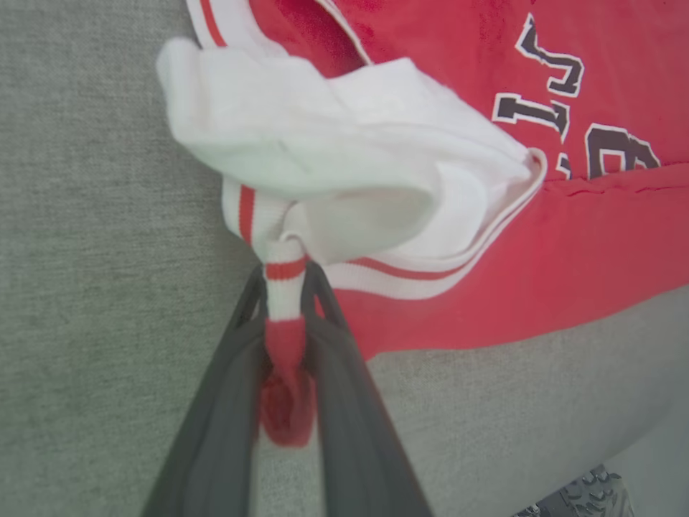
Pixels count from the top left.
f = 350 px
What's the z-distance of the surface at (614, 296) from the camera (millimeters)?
221
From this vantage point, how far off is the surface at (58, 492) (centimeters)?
10.1
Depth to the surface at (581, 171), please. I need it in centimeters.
20.4
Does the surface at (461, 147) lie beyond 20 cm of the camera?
No
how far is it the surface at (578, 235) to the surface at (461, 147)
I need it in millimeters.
106
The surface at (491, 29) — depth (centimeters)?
17.3
